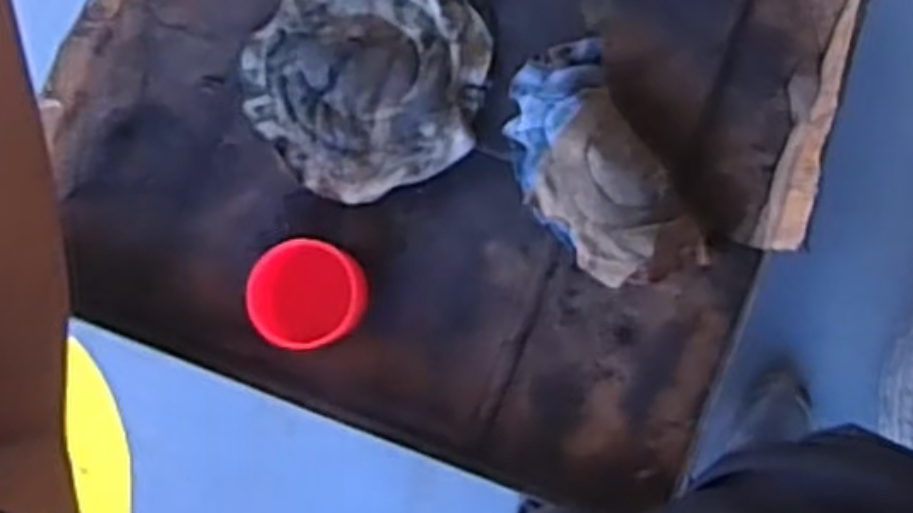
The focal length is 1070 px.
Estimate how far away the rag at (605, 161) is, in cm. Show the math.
Edges: (531, 57), (650, 281)
Physical size ≈ 16.5 cm
Size in the image = √((650 - 531)² + (281 - 57)²) = 254 px
Distance = focal length × physical size / size in the image = 1070 × 16.5 / 254 = 69.5 cm
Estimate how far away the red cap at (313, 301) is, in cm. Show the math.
Edges: (243, 294), (368, 294)
Physical size ≈ 8.0 cm
Size in the image = 368 - 243 = 125 px
Distance = focal length × physical size / size in the image = 1070 × 8.0 / 125 = 68.5 cm
